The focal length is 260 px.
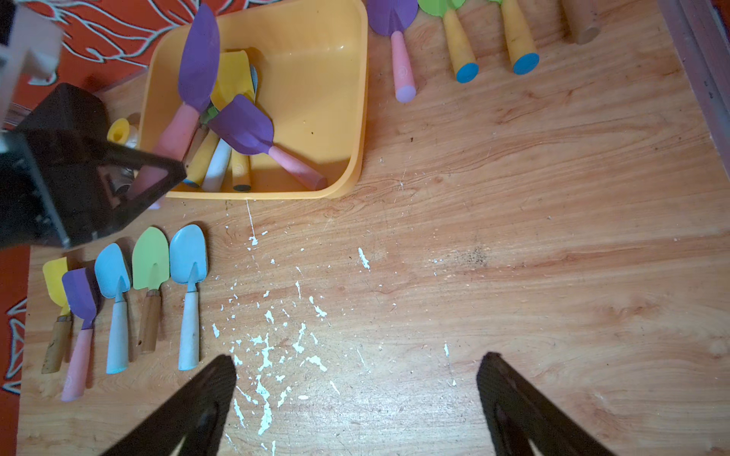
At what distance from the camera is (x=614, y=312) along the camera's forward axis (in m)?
0.259

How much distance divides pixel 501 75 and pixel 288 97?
298 mm

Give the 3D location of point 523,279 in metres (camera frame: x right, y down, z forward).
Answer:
(0.186, 0.060, 0.285)

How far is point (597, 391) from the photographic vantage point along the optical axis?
10.00 inches

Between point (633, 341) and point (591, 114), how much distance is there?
0.226m

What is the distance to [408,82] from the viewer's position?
31.5cm

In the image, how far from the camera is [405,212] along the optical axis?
33.2cm

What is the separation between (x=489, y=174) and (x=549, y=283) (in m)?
0.130

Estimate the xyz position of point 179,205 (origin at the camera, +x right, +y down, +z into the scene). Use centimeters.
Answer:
(-31.0, -2.8, 44.7)

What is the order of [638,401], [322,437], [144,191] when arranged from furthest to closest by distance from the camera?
[322,437]
[638,401]
[144,191]

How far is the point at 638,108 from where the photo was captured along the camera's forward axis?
0.276 metres

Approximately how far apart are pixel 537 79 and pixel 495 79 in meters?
0.046

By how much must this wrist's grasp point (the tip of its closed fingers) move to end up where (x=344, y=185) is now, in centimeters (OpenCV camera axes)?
(-1.5, -9.1, 19.9)

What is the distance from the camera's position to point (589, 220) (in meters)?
0.275

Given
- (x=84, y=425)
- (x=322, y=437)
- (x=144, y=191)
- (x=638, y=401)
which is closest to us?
(x=144, y=191)

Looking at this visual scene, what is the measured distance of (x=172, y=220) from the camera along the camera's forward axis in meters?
0.448

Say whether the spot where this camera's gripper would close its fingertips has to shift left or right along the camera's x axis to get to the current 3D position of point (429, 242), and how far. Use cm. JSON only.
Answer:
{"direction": "right", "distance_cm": 8.9}

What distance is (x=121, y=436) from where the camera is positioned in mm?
418

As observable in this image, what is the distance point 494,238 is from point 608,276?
0.111 meters

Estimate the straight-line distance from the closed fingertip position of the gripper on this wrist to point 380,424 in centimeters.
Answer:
27.7

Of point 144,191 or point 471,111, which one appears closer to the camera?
point 144,191

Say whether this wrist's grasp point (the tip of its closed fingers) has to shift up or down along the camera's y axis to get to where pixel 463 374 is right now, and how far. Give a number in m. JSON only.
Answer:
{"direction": "down", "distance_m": 0.110}

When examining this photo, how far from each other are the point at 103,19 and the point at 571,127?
75.9 centimetres

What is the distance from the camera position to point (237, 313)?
38.6cm

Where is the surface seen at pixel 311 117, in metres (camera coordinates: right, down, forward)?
(-0.068, -0.147, 0.383)

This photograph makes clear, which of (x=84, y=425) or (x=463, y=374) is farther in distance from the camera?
(x=84, y=425)
